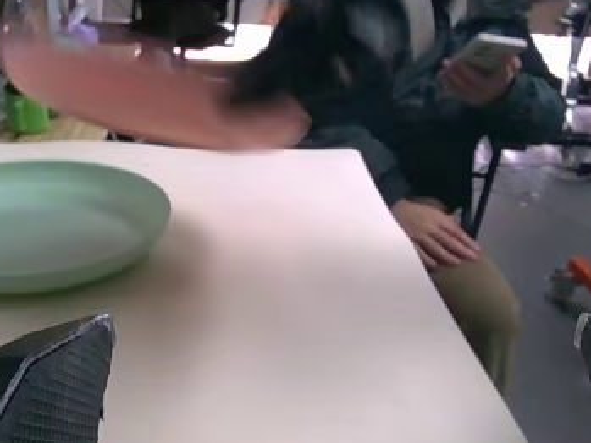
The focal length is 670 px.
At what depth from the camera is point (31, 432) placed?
0.07m

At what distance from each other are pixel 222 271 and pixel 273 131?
0.396ft

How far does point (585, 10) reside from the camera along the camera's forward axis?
40.1 centimetres

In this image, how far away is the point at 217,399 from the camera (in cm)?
33.4

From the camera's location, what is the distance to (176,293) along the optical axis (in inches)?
16.77

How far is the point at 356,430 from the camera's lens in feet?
1.05

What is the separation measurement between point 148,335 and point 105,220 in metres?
0.17

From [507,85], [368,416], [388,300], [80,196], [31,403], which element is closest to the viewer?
[31,403]

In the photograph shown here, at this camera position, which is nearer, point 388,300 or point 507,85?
point 388,300

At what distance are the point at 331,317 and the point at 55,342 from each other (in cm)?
34.0

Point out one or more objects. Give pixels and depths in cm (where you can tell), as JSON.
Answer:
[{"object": "green plate", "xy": [22, 222], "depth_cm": 50.6}, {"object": "seated person", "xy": [454, 125]}, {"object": "pink plate", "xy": [141, 90]}]

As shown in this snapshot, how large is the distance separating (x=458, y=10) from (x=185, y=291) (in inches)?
9.19

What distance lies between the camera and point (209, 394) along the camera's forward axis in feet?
1.10

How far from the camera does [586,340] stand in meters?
0.10

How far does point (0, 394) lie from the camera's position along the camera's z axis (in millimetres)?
69

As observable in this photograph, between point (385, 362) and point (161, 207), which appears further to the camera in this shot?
point (161, 207)

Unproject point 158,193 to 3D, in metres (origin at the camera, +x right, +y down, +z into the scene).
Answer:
(-0.108, -0.022, 0.530)

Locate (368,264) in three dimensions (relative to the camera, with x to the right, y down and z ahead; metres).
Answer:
(0.053, 0.032, 0.486)
